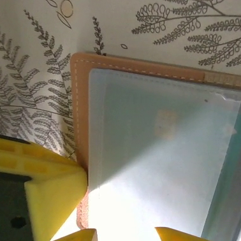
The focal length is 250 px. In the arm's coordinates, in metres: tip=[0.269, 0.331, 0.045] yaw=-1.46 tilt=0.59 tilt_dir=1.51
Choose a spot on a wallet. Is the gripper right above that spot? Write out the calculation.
Wallet: at (172, 139)
Where the gripper would land: (157, 205)
Offset right in the image ≈ 0.006 m
Offset up in the image ≈ 0.033 m
Image right, in the arm's axes = (cos(yaw), sin(yaw)) = (cos(-1.46), sin(-1.46)) = (0.111, -0.994)
Image up, in the arm's axes = (-sin(yaw), cos(yaw)) = (0.994, 0.111)
Move = offset right × image right + offset up × image up = 0.006 × (0.111, -0.994) + 0.033 × (0.994, 0.111) = (0.033, -0.002) m
New position = tip + move = (0.269, 0.331) + (0.033, -0.002) = (0.302, 0.329) m
Length of the move = √(0.033² + (-0.002)²) = 0.033 m
Lined up (within 0.02 m)? 0.033 ≥ 0.02, so no
